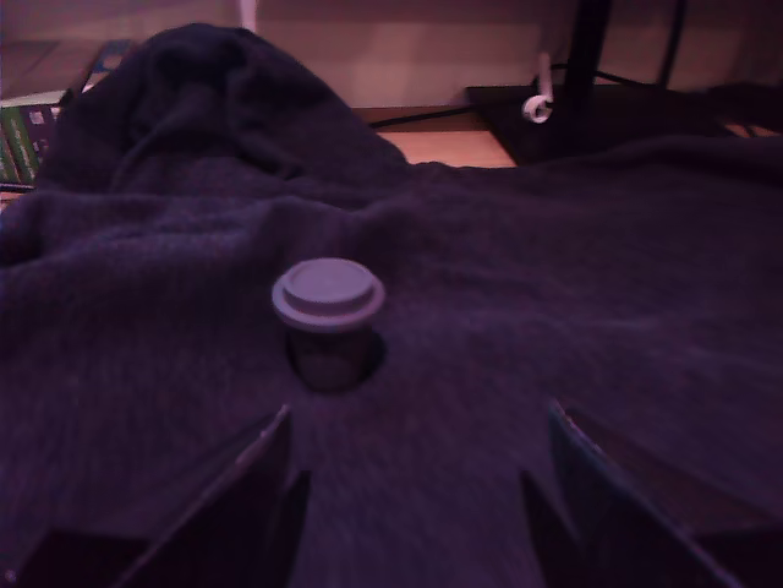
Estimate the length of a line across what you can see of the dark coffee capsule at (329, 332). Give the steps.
Real size ≈ 4.5 cm
Edges: (329, 259), (329, 390)
Apparent size = 390 − 259 = 131 px
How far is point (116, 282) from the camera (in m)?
0.18
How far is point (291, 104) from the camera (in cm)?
31.5
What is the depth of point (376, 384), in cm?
19.4
